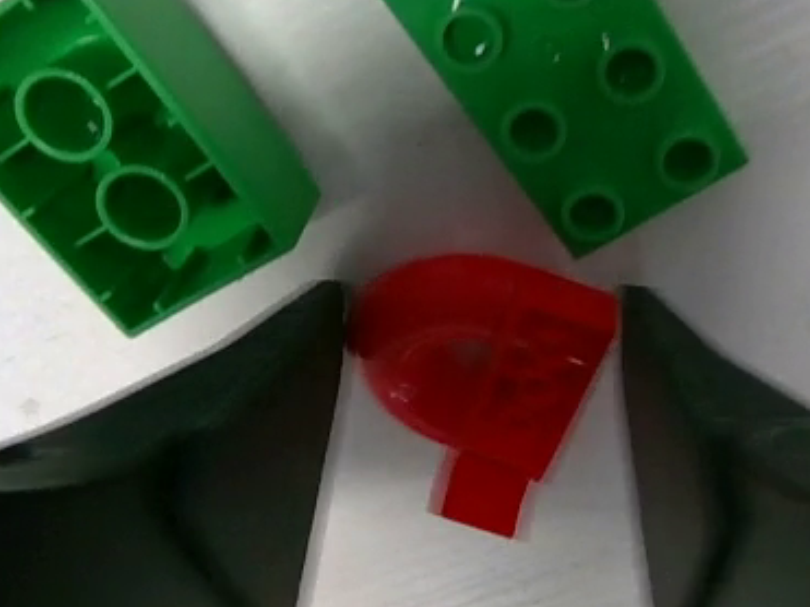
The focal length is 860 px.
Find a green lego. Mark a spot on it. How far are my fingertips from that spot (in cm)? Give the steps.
Where the fingertips would meet: pixel (478, 303), depth ≈ 14.9 cm
Green lego: pixel (101, 112), depth ≈ 12.2 cm
Ahead = object depth - fingertip depth = 12.2 - 14.9 = -2.7 cm
Right of the fingertips ≈ -5.3 cm
Down from the fingertips ≈ -3.0 cm
Total distance = sqrt(ahead^2 + right^2 + down^2) = sqrt((-2.7)^2 + (-5.3)^2 + (-3.0)^2) = 6.7 cm
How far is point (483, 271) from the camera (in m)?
0.135
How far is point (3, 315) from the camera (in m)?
0.156
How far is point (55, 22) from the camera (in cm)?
11.3
